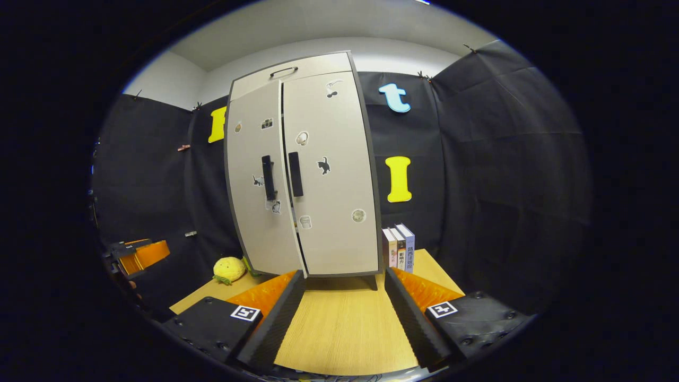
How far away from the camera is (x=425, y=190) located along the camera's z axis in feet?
3.40

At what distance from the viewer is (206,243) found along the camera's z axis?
3.226 feet

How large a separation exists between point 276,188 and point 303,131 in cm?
21.5

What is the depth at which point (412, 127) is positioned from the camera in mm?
970

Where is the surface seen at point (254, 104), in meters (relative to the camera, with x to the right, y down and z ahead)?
(-0.309, -0.372, 0.475)

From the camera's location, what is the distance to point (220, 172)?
38.66 inches

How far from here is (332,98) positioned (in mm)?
464

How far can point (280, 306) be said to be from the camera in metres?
0.08

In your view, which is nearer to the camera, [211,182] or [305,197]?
[305,197]

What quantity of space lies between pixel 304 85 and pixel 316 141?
0.26 metres

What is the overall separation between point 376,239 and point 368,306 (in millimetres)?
288

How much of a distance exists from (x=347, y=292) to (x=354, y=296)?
0.04m

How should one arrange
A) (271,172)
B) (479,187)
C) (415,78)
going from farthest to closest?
(415,78) > (479,187) > (271,172)

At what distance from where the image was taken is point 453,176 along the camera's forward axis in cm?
94.9

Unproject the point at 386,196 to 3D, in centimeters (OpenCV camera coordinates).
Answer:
(28.9, 0.7, 101.2)

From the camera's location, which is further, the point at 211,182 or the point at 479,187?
the point at 211,182

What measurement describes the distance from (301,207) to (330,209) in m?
0.09

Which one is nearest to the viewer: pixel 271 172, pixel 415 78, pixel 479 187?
pixel 271 172

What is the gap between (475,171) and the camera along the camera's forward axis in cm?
73.6

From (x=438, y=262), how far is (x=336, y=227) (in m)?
1.13

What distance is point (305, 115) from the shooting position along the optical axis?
1.554 feet

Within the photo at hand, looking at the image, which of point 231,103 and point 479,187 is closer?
point 231,103

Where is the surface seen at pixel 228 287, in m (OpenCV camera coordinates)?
(-0.569, 0.537, 0.600)
